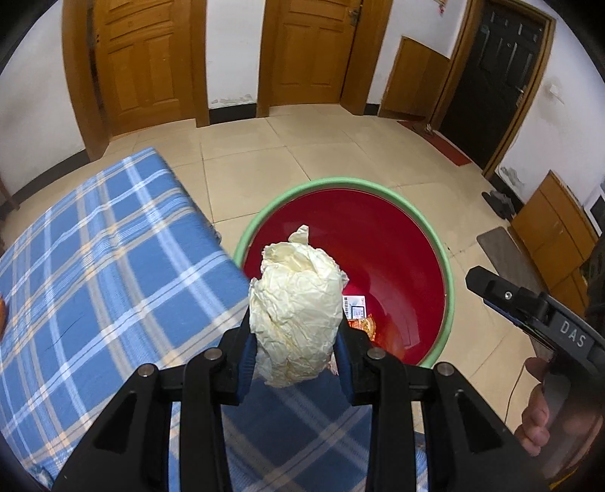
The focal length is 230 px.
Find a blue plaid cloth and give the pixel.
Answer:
(94, 273)

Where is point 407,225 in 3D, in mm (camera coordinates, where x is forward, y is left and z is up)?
(278, -138, 32)

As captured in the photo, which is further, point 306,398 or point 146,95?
point 146,95

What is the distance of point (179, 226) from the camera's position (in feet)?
0.628

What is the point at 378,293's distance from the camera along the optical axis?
40.6 cm

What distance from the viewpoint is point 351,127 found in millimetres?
1610

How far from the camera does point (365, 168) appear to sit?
1.273m

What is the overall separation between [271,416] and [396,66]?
2326mm

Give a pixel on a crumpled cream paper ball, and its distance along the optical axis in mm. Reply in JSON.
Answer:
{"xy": [297, 314], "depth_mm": 86}

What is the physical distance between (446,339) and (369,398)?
17.7 cm

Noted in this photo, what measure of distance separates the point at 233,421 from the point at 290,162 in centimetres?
124.1

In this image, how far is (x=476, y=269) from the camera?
12.7 centimetres

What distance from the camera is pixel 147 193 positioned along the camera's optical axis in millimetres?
213

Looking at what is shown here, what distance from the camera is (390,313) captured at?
36.6 centimetres

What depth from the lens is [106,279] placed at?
0.150 m

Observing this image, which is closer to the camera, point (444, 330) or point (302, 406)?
point (302, 406)

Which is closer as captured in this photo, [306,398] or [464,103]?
[306,398]

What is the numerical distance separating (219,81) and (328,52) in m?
0.975

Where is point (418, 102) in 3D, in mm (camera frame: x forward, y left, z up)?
(1832, -1234, 1532)
